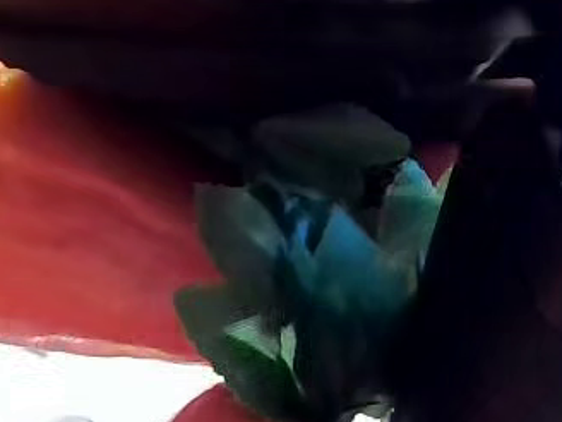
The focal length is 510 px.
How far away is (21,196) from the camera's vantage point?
6.8 centimetres

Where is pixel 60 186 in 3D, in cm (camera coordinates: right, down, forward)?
(-2.6, -0.3, 6.7)

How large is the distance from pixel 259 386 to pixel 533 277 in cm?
3.6

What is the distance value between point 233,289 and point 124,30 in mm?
30

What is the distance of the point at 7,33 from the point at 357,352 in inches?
2.03

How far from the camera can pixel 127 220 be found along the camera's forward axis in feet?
0.22

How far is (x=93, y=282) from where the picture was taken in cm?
7.0

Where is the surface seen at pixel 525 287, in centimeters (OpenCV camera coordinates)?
(2.3, 0.7, 4.6)

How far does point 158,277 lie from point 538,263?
0.05 meters

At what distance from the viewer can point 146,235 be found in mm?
68

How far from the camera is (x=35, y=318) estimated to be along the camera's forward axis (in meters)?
0.07

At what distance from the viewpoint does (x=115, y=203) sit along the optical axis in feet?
0.22

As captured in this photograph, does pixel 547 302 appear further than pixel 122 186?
No

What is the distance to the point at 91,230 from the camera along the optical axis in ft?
0.22

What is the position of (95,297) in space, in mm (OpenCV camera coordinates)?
(-24, 12, 71)

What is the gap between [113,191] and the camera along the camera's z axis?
6.7 centimetres

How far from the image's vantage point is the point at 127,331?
7.1 cm

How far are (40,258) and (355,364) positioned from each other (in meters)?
0.04
